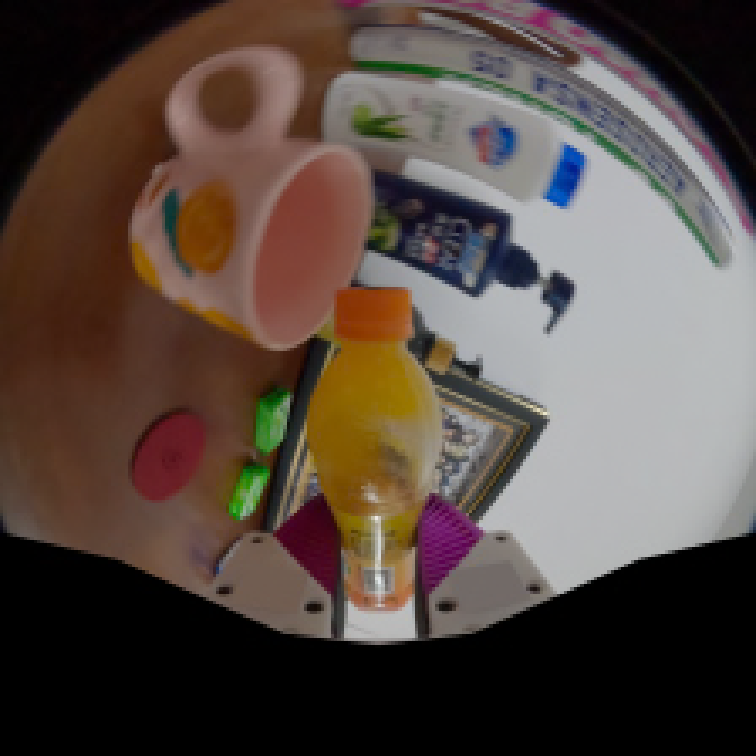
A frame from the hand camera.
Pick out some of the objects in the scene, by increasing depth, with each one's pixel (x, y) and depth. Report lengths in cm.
- pink mug: [254, 231], 7.1 cm
- red round disc: [167, 457], 19.0 cm
- dark blue pump bottle: [464, 244], 19.8 cm
- green wrapped candy: [275, 410], 32.3 cm
- green wrapped candy: [254, 480], 34.7 cm
- framed picture: [487, 430], 41.7 cm

